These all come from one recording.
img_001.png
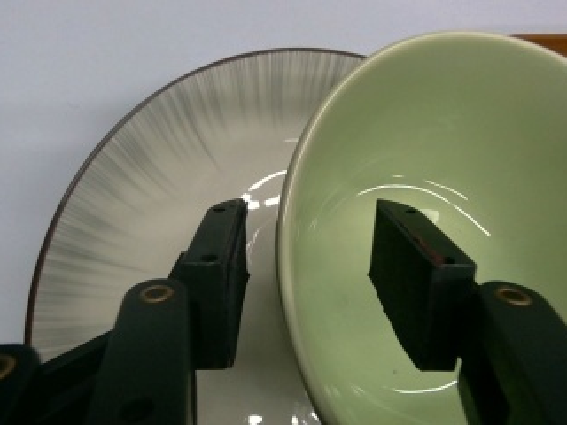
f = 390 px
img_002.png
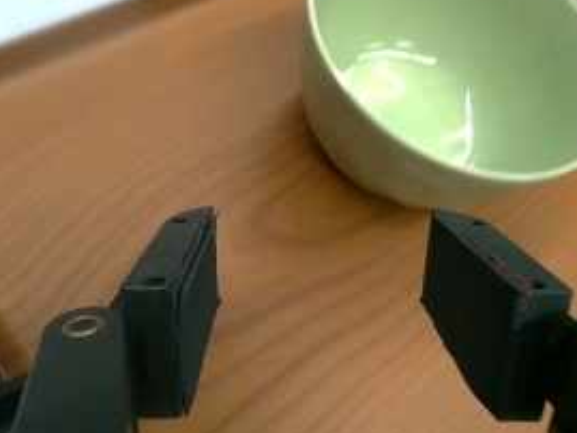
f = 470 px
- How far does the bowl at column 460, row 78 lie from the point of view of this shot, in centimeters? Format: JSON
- {"value_cm": 22.8}
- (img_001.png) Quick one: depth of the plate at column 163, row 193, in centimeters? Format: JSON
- {"value_cm": 13.1}
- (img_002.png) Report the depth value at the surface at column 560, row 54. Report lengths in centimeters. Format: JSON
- {"value_cm": 19.8}
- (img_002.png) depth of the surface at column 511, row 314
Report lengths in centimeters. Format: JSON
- {"value_cm": 7.3}
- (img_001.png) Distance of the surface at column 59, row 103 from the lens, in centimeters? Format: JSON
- {"value_cm": 14.3}
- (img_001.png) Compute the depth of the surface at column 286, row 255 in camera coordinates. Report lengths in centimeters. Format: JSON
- {"value_cm": 7.4}
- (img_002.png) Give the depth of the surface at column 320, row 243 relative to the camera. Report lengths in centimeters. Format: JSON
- {"value_cm": 19.1}
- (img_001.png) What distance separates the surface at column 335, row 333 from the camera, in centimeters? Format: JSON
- {"value_cm": 13.3}
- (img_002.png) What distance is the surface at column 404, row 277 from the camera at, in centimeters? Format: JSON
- {"value_cm": 19.5}
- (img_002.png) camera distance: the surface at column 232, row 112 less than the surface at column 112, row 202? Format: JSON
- {"value": false}
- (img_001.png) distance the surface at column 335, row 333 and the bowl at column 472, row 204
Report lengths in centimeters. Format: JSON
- {"value_cm": 7.0}
